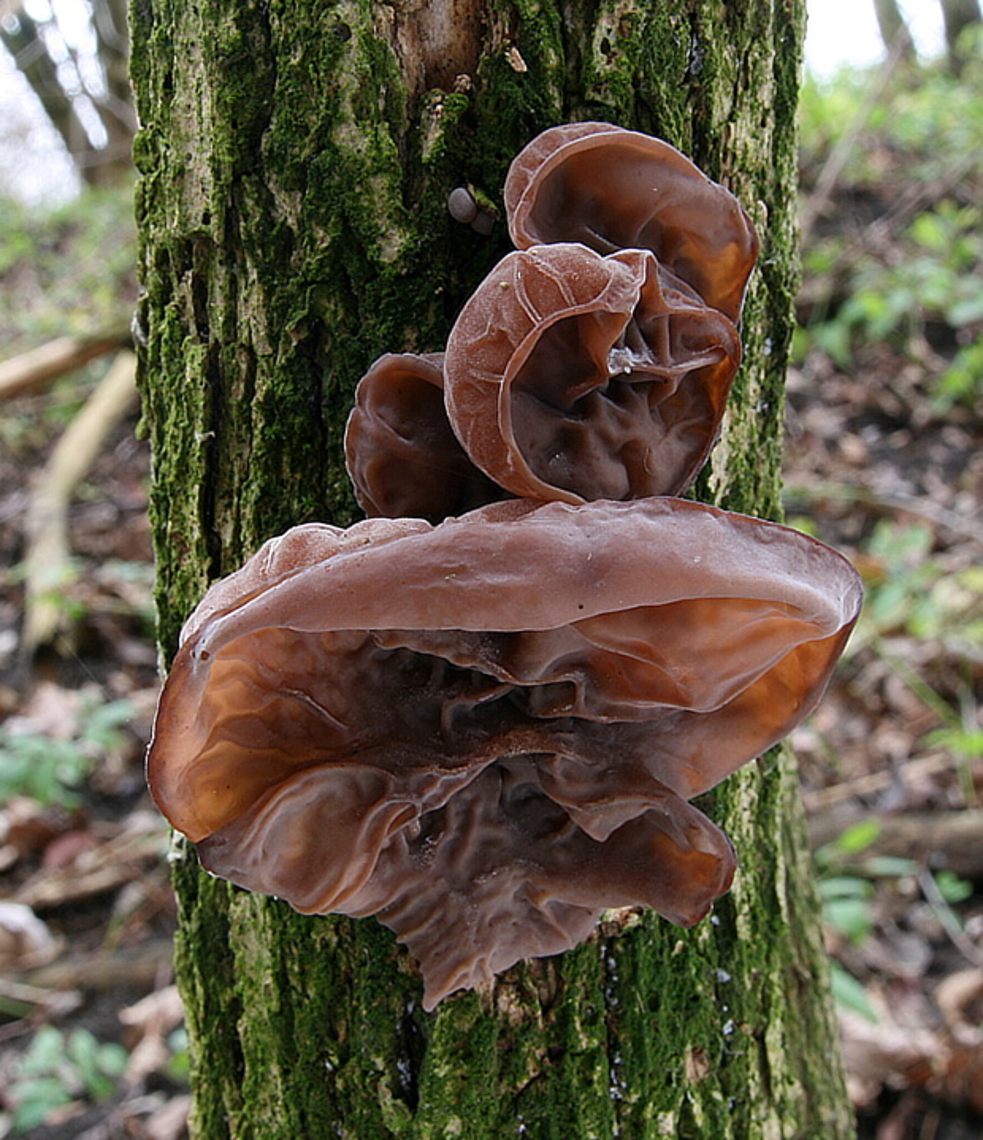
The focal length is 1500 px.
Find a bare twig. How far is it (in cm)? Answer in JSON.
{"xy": [59, 498], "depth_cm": 93.0}
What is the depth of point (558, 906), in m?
0.395
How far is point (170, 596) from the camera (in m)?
0.422
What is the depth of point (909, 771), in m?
0.702
